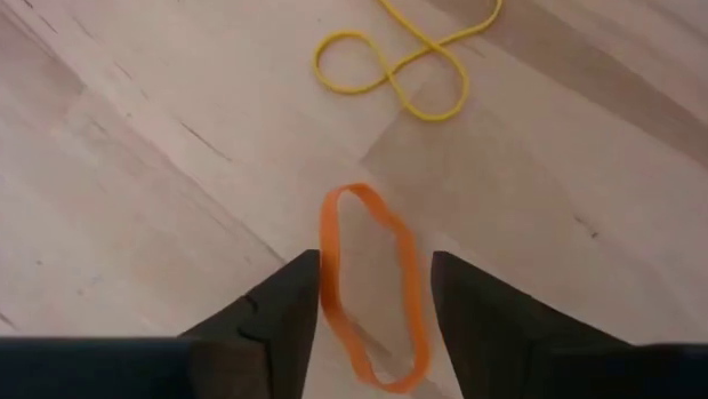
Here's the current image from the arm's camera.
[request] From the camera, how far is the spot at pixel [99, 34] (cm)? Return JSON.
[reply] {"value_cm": 14.9}
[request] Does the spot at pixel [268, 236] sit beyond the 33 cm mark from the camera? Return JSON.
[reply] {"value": false}
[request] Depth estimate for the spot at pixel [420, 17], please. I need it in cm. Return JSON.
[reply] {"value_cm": 14.5}
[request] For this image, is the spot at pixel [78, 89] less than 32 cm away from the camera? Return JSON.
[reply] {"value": true}
